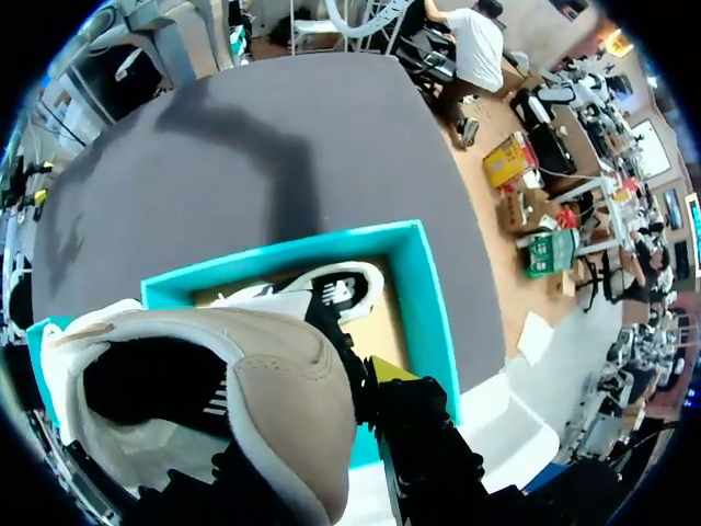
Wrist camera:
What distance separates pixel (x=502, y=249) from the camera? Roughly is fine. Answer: 134 centimetres.
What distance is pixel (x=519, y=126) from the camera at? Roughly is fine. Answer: 164 centimetres.
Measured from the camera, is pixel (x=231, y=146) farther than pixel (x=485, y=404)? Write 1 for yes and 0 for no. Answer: 0
